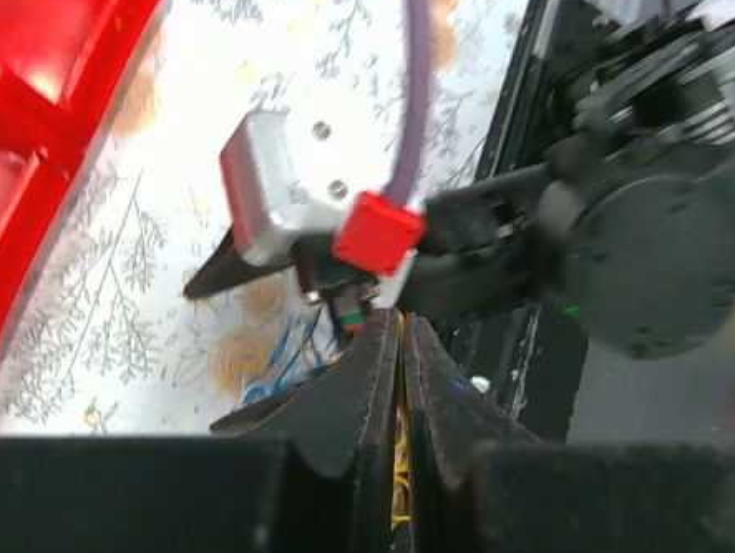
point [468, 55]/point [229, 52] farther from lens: Point [468, 55]
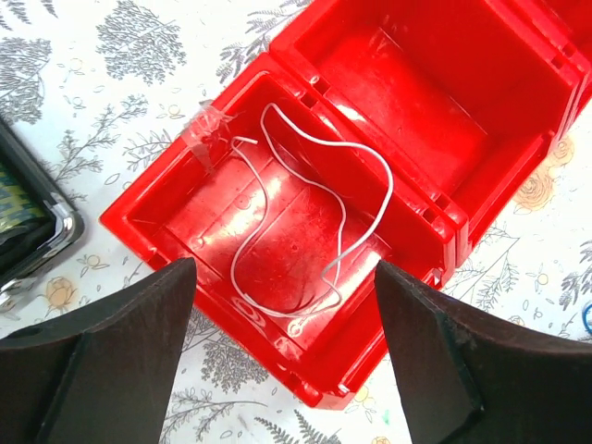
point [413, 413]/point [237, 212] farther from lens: Point [237, 212]
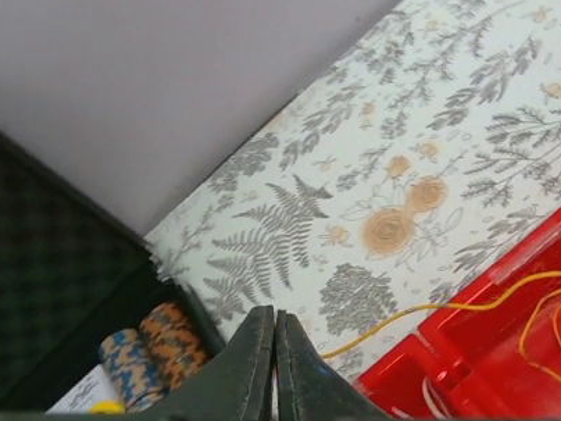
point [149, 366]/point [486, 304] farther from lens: Point [149, 366]
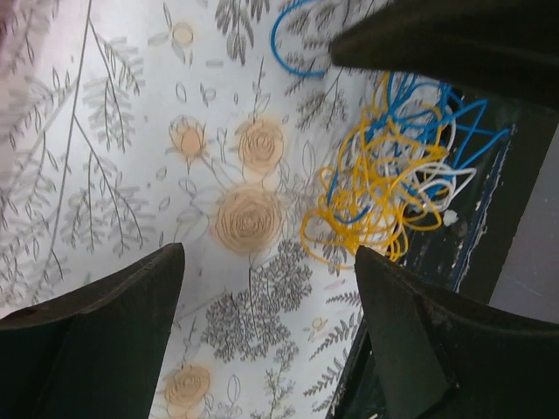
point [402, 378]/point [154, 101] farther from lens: Point [154, 101]
